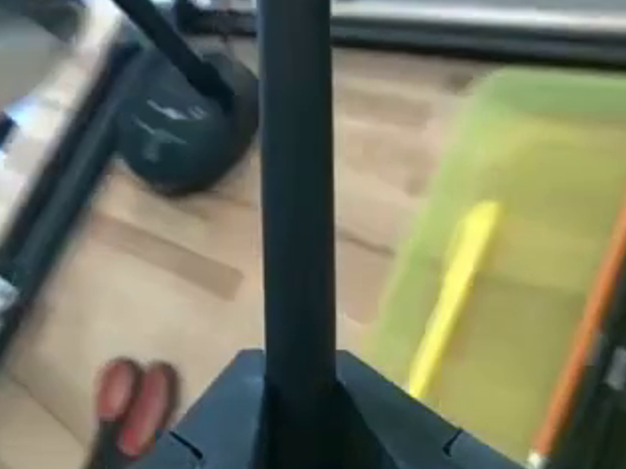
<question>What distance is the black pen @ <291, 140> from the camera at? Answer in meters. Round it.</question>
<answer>About 0.09 meters.</answer>
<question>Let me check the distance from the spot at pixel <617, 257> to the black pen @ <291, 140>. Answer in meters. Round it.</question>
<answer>The distance is about 0.29 meters.</answer>
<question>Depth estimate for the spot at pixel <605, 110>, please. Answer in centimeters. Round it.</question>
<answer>Roughly 36 centimeters.</answer>
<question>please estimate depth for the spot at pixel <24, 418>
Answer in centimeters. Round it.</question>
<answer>50 centimeters or so.</answer>
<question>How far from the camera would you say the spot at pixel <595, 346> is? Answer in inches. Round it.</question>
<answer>The spot at pixel <595, 346> sits about 13 inches away.</answer>
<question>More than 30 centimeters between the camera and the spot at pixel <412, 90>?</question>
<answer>Yes</answer>
